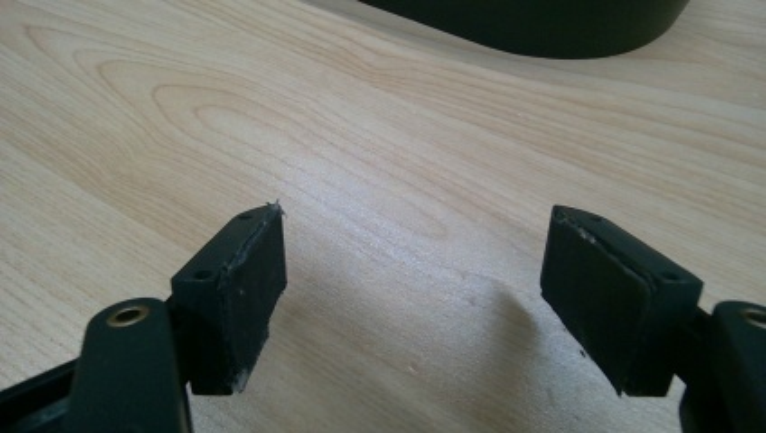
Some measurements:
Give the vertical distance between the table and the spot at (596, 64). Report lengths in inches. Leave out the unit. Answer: 0.0
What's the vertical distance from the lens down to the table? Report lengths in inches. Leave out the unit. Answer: 4.2
